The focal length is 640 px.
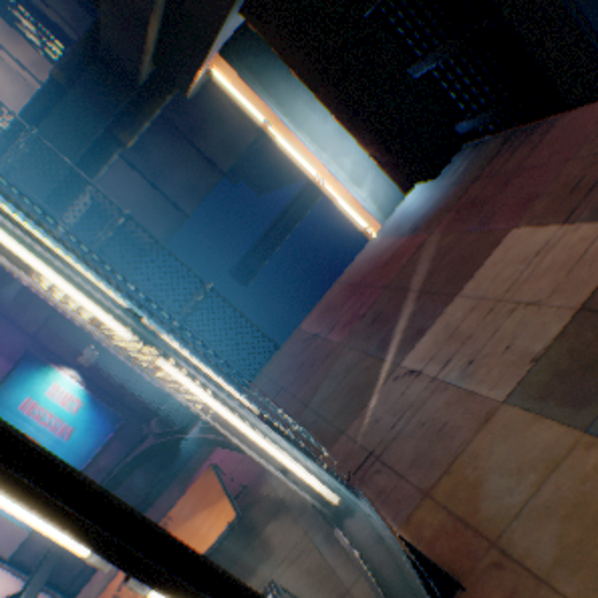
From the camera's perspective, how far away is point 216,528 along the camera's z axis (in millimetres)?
9516

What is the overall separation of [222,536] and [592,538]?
5555 millimetres

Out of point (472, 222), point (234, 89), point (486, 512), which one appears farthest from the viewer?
point (234, 89)

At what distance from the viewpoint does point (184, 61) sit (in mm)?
19984

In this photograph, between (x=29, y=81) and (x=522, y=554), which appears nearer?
(x=522, y=554)

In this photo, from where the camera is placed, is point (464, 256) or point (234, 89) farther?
point (234, 89)

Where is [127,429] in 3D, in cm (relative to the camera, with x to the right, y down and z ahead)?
(-414, 323, 1539)

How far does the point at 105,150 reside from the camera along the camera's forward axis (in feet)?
78.9

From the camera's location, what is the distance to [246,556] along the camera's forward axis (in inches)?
394

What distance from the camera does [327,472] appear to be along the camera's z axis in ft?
22.0

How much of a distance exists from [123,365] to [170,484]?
3217mm

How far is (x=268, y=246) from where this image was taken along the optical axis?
207 ft

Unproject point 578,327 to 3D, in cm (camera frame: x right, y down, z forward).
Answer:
(341, 38, 783)

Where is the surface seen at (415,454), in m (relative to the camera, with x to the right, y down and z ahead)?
(1.59, 2.13, 8.48)

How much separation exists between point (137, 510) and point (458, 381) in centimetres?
738

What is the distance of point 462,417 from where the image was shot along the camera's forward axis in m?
8.29

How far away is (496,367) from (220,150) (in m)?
29.9

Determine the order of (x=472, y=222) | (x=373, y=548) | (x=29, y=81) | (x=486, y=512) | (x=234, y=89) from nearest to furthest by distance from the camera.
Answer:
(x=373, y=548) < (x=486, y=512) < (x=472, y=222) < (x=234, y=89) < (x=29, y=81)

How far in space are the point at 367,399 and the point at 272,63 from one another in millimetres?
13284

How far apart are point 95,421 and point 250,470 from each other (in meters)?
4.66

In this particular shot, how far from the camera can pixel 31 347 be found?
1475 centimetres

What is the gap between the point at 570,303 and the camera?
27.3 ft

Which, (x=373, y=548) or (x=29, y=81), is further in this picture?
(x=29, y=81)
